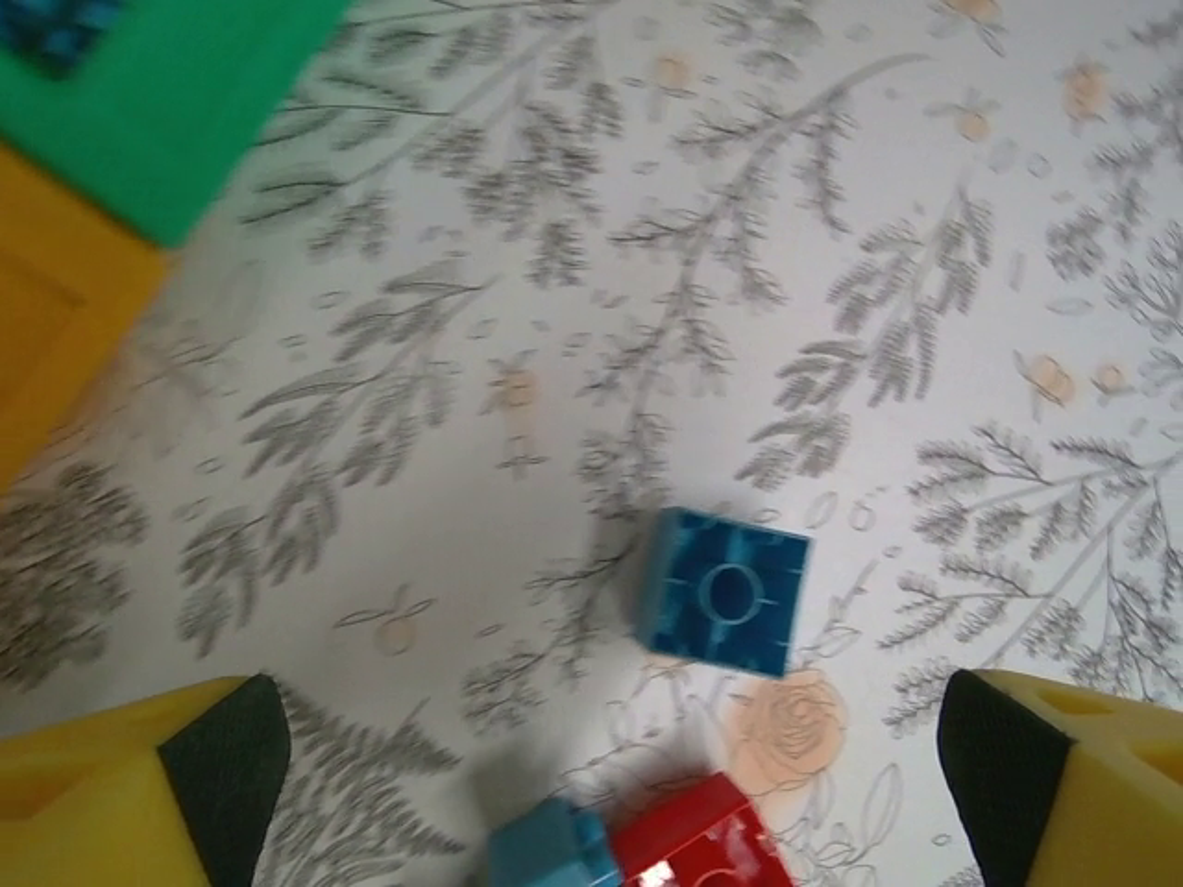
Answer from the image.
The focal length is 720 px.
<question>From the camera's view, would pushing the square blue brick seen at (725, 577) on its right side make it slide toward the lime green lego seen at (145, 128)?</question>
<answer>yes</answer>
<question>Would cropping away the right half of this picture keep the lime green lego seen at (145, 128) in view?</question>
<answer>yes</answer>
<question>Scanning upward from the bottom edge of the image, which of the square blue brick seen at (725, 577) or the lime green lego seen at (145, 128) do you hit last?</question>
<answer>the lime green lego</answer>
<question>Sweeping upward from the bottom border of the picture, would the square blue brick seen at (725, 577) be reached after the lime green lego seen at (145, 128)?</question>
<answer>no</answer>
